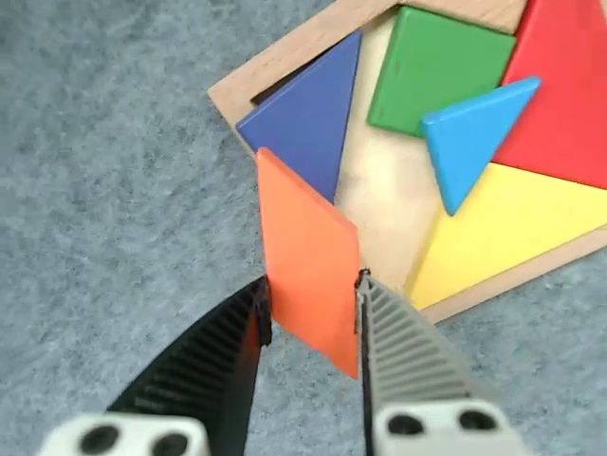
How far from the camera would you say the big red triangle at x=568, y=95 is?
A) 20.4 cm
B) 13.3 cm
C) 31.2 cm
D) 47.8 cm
B
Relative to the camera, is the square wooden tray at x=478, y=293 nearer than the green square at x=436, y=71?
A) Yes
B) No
B
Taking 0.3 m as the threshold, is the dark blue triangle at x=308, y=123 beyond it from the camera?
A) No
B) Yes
A
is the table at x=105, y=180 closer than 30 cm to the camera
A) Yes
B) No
A
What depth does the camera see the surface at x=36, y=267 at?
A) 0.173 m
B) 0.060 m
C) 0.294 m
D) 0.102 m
A
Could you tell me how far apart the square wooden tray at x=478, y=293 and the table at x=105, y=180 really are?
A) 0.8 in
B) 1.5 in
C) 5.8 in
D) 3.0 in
C
